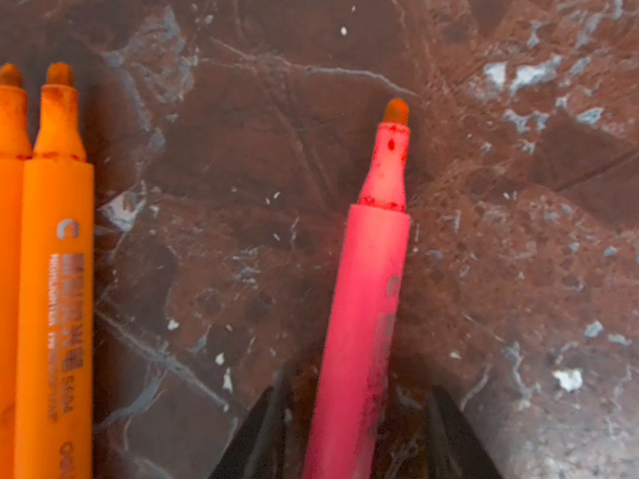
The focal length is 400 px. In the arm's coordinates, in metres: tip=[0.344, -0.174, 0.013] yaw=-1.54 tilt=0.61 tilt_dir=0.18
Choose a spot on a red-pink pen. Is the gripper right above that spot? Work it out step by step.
Red-pink pen: pixel (366, 291)
Going straight down, the gripper lands at: (352, 414)
Offset right in the image ≈ 0.004 m
Offset up in the image ≈ 0.027 m
Image right, in the arm's axes = (cos(yaw), sin(yaw)) = (cos(-1.54), sin(-1.54)) = (0.031, -1.000)
Image up, in the arm's axes = (-sin(yaw), cos(yaw)) = (1.000, 0.031)
Move = offset right × image right + offset up × image up = 0.004 × (0.031, -1.000) + 0.027 × (1.000, 0.031) = (0.027, -0.003) m
New position = tip + move = (0.344, -0.174) + (0.027, -0.003) = (0.371, -0.177) m
Distance to move = √(0.027² + (-0.003)²) = 0.027 m
Lined up (within 0.02 m)? 0.027 ≥ 0.02, so no
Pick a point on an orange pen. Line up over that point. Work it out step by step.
Orange pen: pixel (57, 218)
Going straight down, the gripper lands at: (352, 414)
Offset right in the image ≈ -0.074 m
Offset up in the image ≈ 0.043 m
Image right, in the arm's axes = (cos(yaw), sin(yaw)) = (cos(-1.54), sin(-1.54)) = (0.031, -1.000)
Image up, in the arm's axes = (-sin(yaw), cos(yaw)) = (1.000, 0.031)
Move = offset right × image right + offset up × image up = -0.074 × (0.031, -1.000) + 0.043 × (1.000, 0.031) = (0.041, 0.075) m
New position = tip + move = (0.344, -0.174) + (0.041, 0.075) = (0.385, -0.099) m
Distance to move = √(0.041² + 0.075²) = 0.085 m
Lined up to begin with (within 0.02 m)? 0.085 ≥ 0.02, so no
